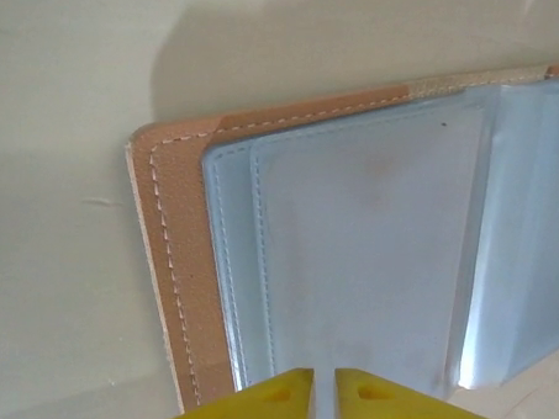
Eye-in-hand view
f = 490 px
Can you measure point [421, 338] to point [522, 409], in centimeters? Roughly 9.6cm.
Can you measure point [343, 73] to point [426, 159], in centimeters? Roughly 2.9cm.
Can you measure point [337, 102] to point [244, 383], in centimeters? Roughly 6.7cm.
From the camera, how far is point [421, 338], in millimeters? Somewhere near 135mm.
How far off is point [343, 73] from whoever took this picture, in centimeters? It's roughly 9.8cm from the lens.
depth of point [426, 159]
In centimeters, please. Roughly 11.0cm.
